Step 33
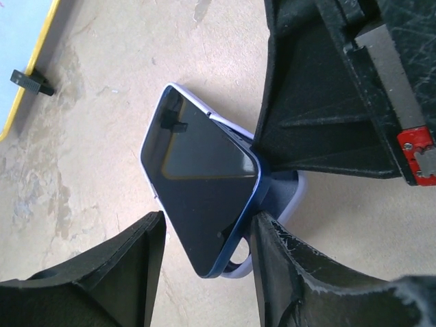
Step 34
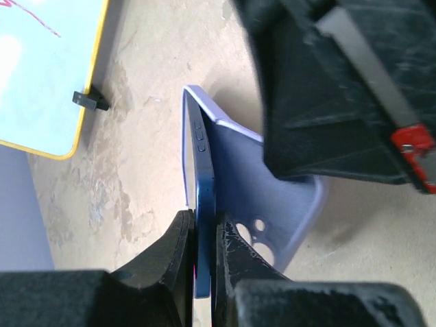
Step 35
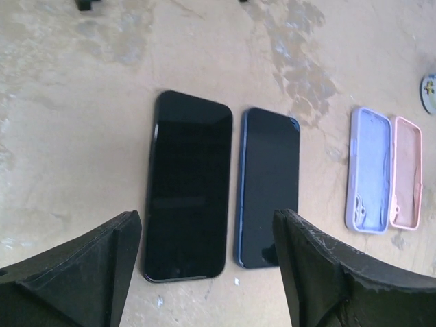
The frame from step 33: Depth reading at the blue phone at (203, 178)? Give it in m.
0.169 m
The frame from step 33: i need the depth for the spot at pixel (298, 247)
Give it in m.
0.093 m
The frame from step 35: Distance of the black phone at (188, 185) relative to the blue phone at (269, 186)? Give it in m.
0.081 m
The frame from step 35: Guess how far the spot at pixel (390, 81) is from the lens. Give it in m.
0.412 m
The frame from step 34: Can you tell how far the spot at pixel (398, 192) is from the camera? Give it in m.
0.156 m
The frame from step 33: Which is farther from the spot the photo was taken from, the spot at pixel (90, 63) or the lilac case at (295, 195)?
the spot at pixel (90, 63)
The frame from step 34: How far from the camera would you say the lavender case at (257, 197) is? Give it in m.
0.156 m
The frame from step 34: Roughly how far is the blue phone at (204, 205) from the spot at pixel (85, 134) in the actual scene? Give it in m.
0.360 m
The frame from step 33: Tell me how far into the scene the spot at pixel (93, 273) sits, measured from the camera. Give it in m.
0.072 m
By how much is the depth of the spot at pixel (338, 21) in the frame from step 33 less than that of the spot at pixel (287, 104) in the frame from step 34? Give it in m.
0.032 m
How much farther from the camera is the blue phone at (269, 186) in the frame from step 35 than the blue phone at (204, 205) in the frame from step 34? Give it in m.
0.158 m
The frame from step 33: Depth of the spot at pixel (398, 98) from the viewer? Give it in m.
0.076 m
